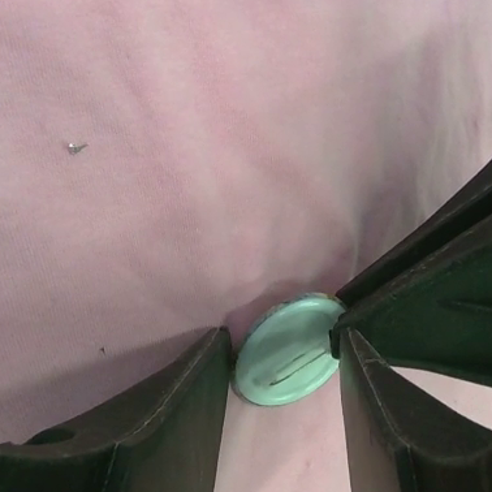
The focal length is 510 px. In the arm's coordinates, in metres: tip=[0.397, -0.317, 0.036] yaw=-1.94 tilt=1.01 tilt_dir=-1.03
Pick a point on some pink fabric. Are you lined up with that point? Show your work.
Pink fabric: pixel (279, 112)
Spot straight below the gripper: (273, 337)
Offset right in the picture ~ 0.009 m
Offset up in the picture ~ 0.067 m
Picture right, in the arm's axes = (cos(yaw), sin(yaw)) = (cos(-1.94), sin(-1.94)) = (-0.361, -0.933)
Picture up, in the arm's axes = (-sin(yaw), cos(yaw)) = (0.933, -0.361)
Move = offset right * picture right + offset up * picture up = 0.009 * (-0.361, -0.933) + 0.067 * (0.933, -0.361) = (0.059, -0.033) m
Goal = tip + move = (0.397, -0.317) + (0.059, -0.033) = (0.456, -0.350) m
Length of the move = sqrt(0.059**2 + (-0.033)**2) = 0.068 m
Lined up (within 0.02 m)? 0.068 >= 0.02, so no
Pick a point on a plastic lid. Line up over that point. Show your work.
Plastic lid: pixel (284, 361)
Spot straight below the gripper: (273, 337)
Offset right in the picture ~ 0.005 m
Offset up in the picture ~ -0.009 m
Picture right, in the arm's axes = (cos(yaw), sin(yaw)) = (cos(-1.94), sin(-1.94)) = (-0.361, -0.933)
Picture up, in the arm's axes = (-sin(yaw), cos(yaw)) = (0.933, -0.361)
Move = offset right * picture right + offset up * picture up = 0.005 * (-0.361, -0.933) + (-0.009) * (0.933, -0.361) = (-0.010, -0.001) m
Goal = tip + move = (0.397, -0.317) + (-0.010, -0.001) = (0.387, -0.318) m
Length of the move = sqrt((-0.010)**2 + (-0.001)**2) = 0.010 m
Lined up to begin with (within 0.02 m)? 0.010 < 0.02, so yes
